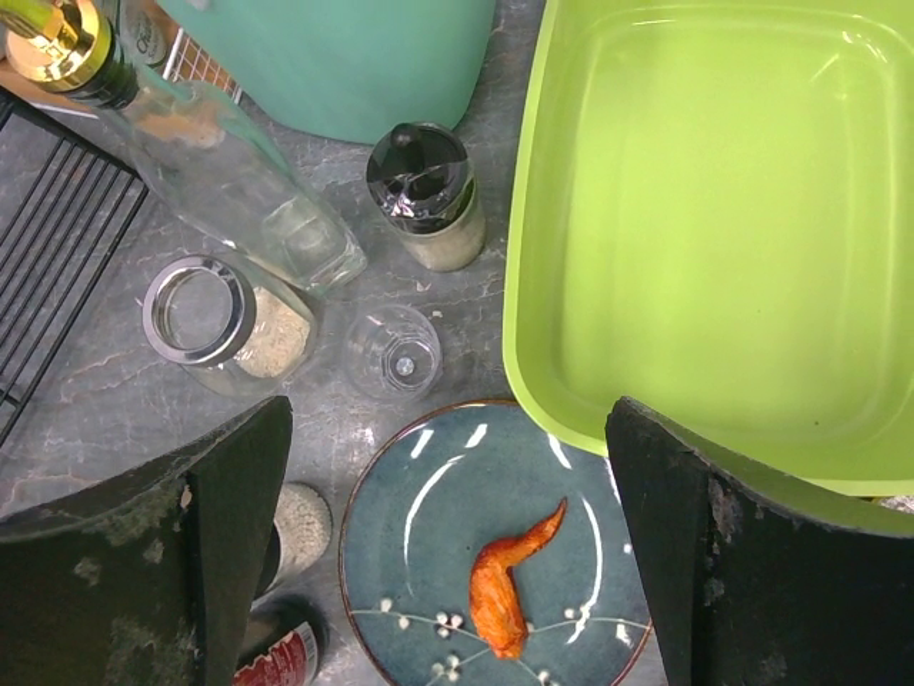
In the image, to move the blue plate at x=467, y=478 to the lime-green tub at x=711, y=243, is the direction down or up? -> up
From the wrist camera's view, toward which side should the lime-green tub at x=711, y=243 be moved to get in line with the gripper? -> left
To get to the jar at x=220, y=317, what vertical direction in the photo does the blue plate at x=467, y=478 need to move in? -> up
